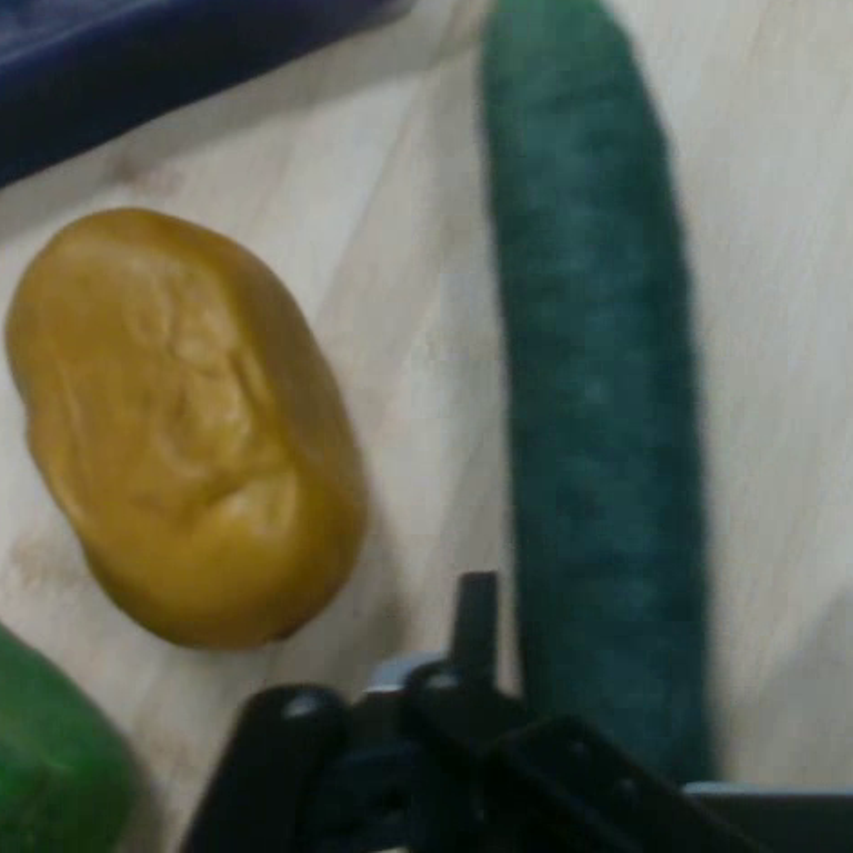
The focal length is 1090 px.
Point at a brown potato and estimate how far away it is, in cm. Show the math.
Position in the image: (183, 430)
Edges: (83, 218), (291, 633)
Size in the image = √((291 − 83)² + (633 − 218)²) = 464 px
Real size ≈ 8.6 cm
Distance = focal length × real size / size in the image = 1090 × 8.6 / 464 = 20.2 cm
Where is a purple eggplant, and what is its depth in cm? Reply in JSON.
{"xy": [111, 47], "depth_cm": 24.3}
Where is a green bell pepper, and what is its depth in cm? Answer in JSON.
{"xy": [11, 756], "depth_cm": 19.5}
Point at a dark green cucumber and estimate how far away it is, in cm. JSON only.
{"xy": [591, 345], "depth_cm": 20.0}
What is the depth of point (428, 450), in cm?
24.3
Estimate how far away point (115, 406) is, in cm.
19.2
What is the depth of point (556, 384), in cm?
20.0
